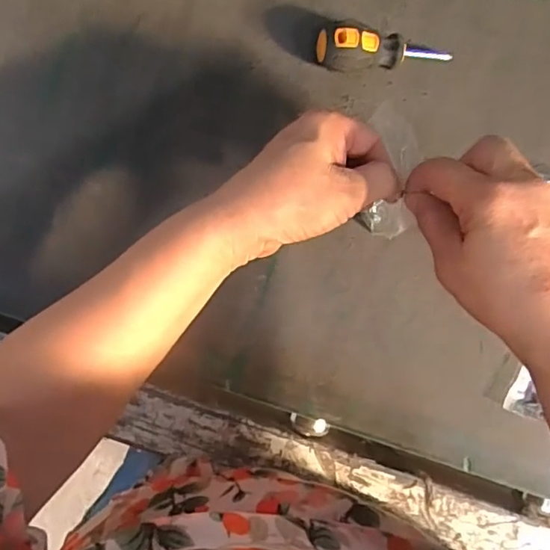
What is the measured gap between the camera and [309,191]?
0.275 metres

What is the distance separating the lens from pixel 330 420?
39.8cm

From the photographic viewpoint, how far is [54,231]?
38.3cm

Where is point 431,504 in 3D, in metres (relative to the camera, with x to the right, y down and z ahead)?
(0.122, 0.178, 0.405)

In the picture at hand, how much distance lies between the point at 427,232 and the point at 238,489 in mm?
190

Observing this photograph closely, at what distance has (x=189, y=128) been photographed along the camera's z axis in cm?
38.6

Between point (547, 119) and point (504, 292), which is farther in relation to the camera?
point (547, 119)

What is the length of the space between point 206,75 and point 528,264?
262 mm

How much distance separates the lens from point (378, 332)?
1.298ft

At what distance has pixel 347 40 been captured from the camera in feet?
1.189

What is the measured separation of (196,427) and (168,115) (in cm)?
23.4

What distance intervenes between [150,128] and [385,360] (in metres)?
0.247

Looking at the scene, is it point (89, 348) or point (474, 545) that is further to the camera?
point (474, 545)

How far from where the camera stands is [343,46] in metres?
0.362

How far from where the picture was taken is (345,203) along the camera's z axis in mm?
283

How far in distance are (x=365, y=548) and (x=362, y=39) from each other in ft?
1.055

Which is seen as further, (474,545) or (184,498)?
(474,545)

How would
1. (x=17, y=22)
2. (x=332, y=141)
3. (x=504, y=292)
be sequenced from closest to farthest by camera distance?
1. (x=504, y=292)
2. (x=332, y=141)
3. (x=17, y=22)

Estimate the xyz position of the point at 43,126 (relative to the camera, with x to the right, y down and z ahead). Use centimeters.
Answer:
(-16.7, -10.7, 37.6)

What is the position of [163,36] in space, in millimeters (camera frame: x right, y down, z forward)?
(-82, -175, 383)

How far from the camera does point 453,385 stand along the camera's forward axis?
40.4cm

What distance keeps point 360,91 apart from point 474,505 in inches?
13.13

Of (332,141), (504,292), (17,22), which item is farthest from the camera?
(17,22)
